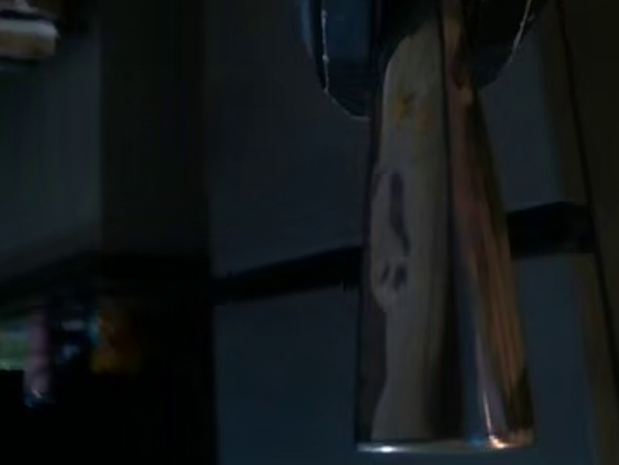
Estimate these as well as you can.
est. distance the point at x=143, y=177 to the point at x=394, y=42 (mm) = 831
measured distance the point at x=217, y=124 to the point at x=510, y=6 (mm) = 815
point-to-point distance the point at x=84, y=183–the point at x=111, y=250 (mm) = 92
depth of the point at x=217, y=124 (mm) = 873
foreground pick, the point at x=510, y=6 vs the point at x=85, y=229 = point at x=510, y=6
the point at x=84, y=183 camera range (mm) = 867
